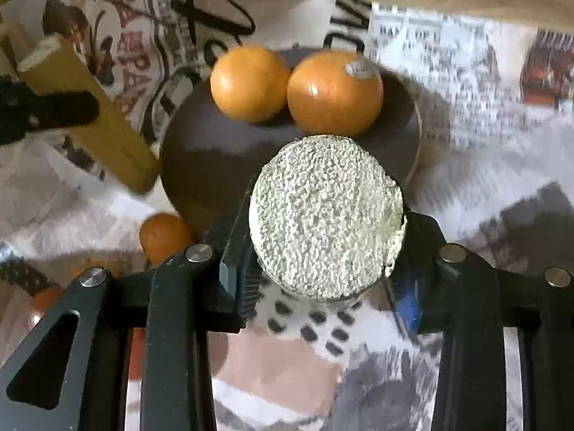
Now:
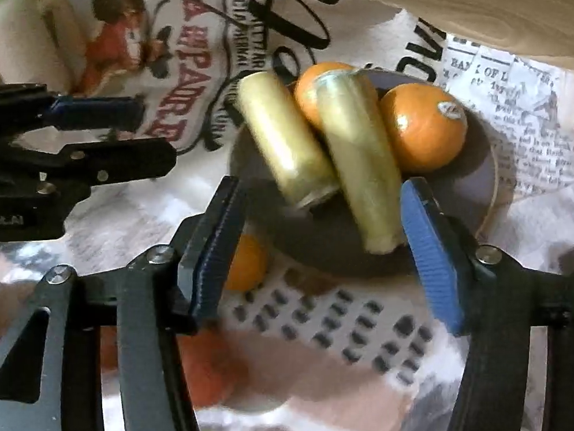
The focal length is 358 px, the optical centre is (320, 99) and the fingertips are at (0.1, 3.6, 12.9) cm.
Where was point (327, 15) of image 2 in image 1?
[248, 3]
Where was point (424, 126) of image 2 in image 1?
[333, 91]
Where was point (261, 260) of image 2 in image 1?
[180, 233]
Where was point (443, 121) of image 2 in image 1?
[352, 82]
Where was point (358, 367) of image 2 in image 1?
[285, 337]
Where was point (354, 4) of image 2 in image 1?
out of view
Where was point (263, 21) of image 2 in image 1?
[187, 17]
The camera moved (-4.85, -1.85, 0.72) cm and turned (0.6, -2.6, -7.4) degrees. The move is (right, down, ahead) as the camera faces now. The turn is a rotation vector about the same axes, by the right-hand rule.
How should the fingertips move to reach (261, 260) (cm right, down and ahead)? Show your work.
In image 1: (180, 233)
Lens distortion: too large to triangulate
Depth ≈ 19.0 cm
Right of the camera ≈ -3.4 cm
Down from the camera ≈ 9.3 cm
From the fingertips = (right, down, depth) − fingertips = (-3.4, 9.3, 19.0) − (0.1, 3.6, 12.9) = (-3.5, 5.7, 6.1) cm
Is that point where the fingertips would close? no
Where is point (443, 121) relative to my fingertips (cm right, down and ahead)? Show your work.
In image 1: (352, 82)
Lens distortion: too large to triangulate
Depth ≈ 22.1 cm
Right of the camera ≈ 7.9 cm
Down from the camera ≈ 1.4 cm
From the fingertips = (right, down, depth) − fingertips = (7.9, 1.4, 22.1) − (0.1, 3.6, 12.9) = (7.8, -2.2, 9.2) cm
Is that point where the fingertips would close? no
